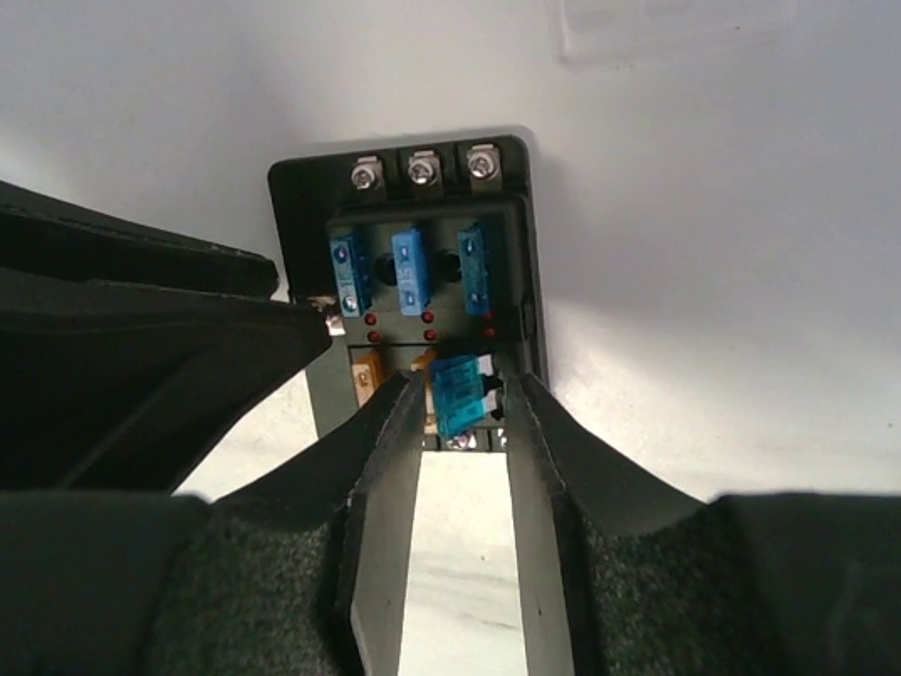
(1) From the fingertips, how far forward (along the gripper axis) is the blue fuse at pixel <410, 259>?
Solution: 21 mm
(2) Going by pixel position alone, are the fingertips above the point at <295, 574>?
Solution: yes
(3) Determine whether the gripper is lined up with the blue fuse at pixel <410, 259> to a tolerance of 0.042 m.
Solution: yes
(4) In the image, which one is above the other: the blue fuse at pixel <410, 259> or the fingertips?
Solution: the blue fuse at pixel <410, 259>
